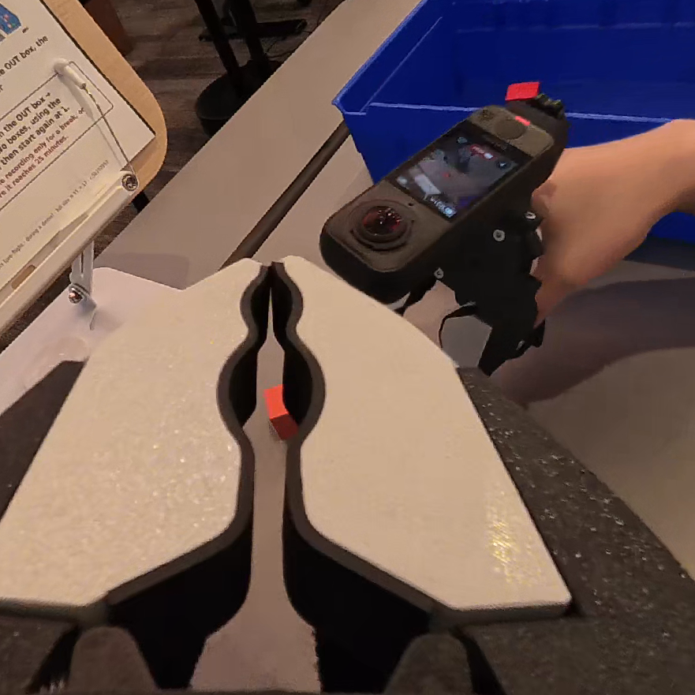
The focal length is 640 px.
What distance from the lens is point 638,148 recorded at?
33.4 cm

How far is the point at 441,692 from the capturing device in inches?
2.37

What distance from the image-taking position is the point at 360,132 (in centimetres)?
50.0

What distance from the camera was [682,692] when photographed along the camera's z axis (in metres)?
0.064

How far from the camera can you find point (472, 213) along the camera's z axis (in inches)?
10.39

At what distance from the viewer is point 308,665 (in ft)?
1.108
